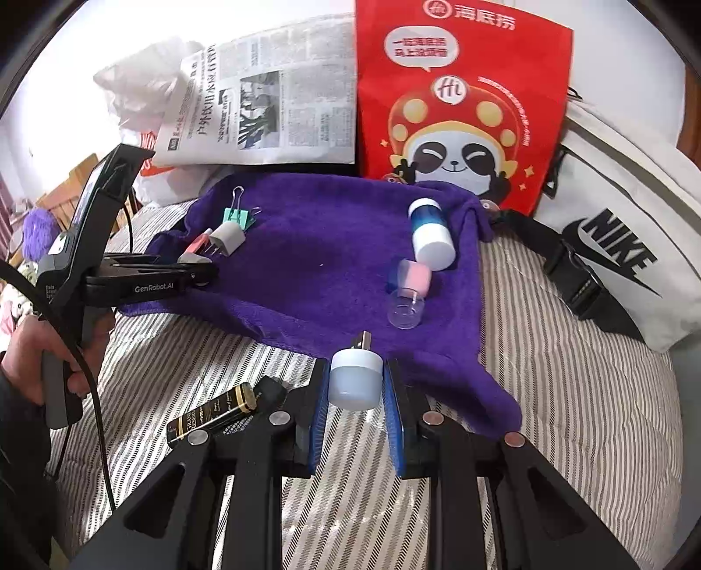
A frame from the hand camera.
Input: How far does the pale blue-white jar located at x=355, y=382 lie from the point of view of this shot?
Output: Maybe 10.5 cm.
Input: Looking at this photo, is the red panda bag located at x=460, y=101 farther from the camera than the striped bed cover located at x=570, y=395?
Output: yes
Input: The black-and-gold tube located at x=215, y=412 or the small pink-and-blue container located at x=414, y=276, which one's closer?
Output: The black-and-gold tube is closest.
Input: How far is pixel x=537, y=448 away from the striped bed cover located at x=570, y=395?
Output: They're about 5.8 cm apart.
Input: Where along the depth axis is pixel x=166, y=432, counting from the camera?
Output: I'd estimate 14.3 cm.
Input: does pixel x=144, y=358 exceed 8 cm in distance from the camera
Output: yes
